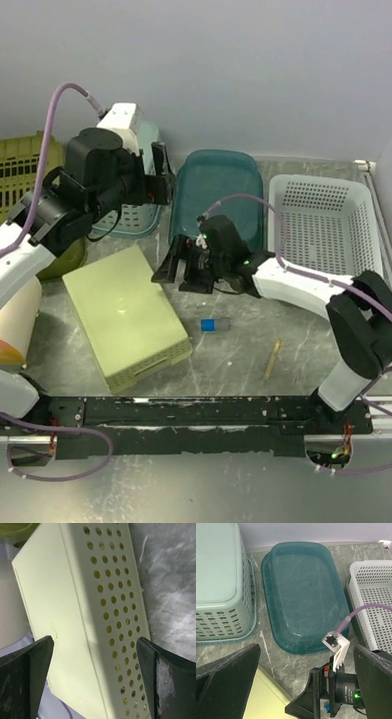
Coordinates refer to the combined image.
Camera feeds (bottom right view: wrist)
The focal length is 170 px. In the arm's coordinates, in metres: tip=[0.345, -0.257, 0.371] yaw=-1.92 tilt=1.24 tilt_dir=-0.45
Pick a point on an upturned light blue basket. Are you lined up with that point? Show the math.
Upturned light blue basket: pixel (208, 586)
Where the gripper would land if it went straight down: (278, 677)
Offset right in the image ≈ -0.160 m
Offset up in the image ≈ 0.150 m
Image right, in the arm's axes = (cos(yaw), sin(yaw)) = (cos(-1.92), sin(-1.92)) = (-0.342, -0.940)
Image up, in the arm's axes = (-sin(yaw), cos(yaw)) = (0.940, -0.342)
Move = offset right × image right + offset up × image up = -0.160 × (-0.342, -0.940) + 0.150 × (0.940, -0.342) = (0.196, 0.099) m
Goal = tip + move = (0.345, -0.257) + (0.196, 0.099) = (0.541, -0.158) m
Length of the move = √(0.196² + 0.099²) = 0.220 m
Lined up (within 0.02 m)? 0.220 ≥ 0.02, so no
